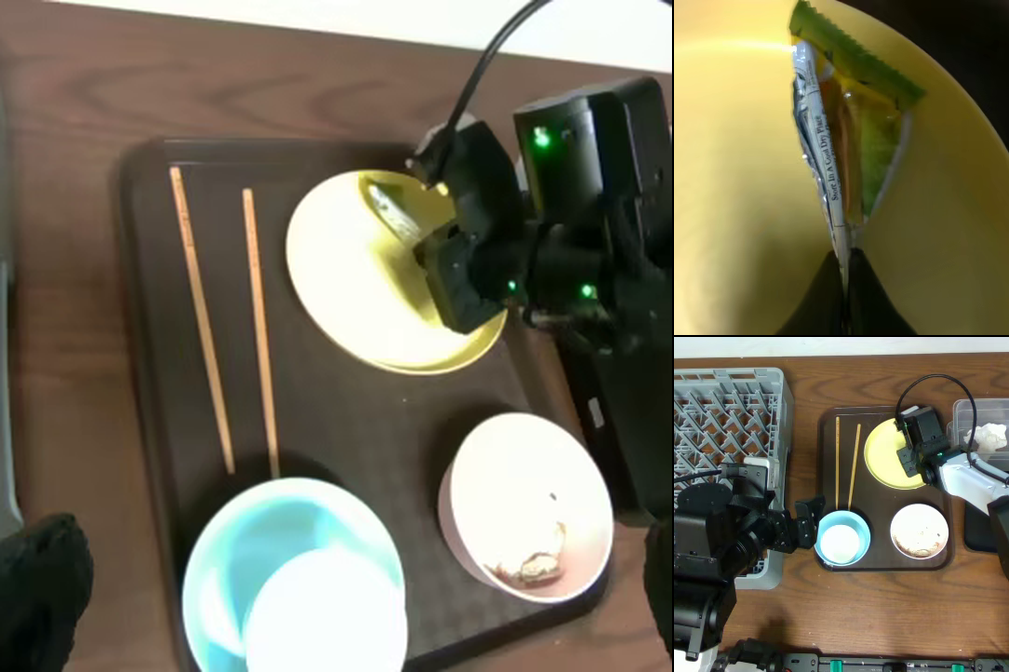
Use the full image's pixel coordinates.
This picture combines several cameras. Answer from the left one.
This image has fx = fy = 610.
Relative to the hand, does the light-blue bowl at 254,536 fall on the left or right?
left
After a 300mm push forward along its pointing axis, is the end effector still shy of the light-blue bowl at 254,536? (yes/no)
no
